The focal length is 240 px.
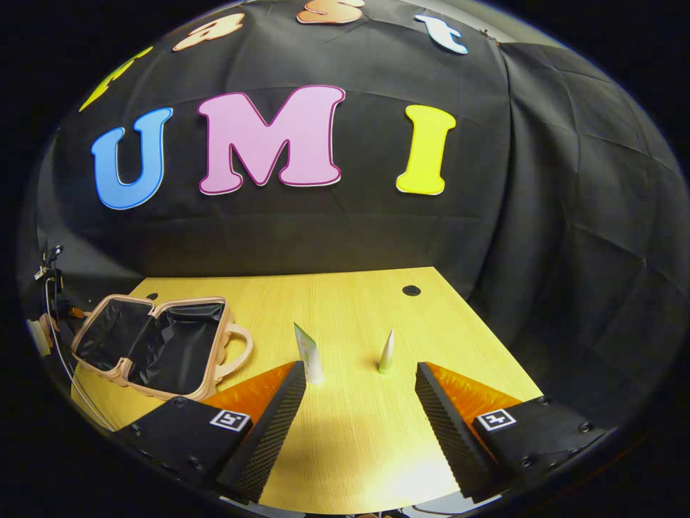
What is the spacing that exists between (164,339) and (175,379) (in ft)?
0.486

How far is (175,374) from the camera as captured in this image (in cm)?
32.4

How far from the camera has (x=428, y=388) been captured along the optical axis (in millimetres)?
105

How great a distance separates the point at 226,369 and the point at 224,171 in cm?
50.2

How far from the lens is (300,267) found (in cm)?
72.0

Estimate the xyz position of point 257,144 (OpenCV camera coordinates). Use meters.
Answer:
(-0.211, -0.310, 0.464)

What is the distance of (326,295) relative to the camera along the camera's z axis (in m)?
0.650

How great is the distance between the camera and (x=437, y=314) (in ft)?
1.851

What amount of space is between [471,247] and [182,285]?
1068 mm

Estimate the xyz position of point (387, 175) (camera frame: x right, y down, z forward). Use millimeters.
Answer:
(113, -255, 580)

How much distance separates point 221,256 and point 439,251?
729mm

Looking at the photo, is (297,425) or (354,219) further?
(354,219)

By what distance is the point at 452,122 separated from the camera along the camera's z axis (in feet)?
1.683

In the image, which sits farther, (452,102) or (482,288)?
(482,288)

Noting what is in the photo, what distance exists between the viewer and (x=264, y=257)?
26.47 inches

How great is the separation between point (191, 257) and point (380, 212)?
0.611m

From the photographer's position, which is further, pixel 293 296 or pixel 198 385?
pixel 293 296

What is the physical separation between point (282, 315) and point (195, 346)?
0.247 meters

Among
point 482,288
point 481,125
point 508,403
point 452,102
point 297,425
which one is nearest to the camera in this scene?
point 508,403

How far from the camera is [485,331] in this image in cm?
49.2

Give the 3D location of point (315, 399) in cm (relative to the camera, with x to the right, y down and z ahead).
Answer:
(-5.7, 28.4, 34.0)

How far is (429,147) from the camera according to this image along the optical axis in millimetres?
550

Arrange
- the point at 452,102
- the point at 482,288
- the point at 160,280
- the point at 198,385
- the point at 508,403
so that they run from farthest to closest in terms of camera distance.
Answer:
the point at 482,288
the point at 160,280
the point at 452,102
the point at 198,385
the point at 508,403
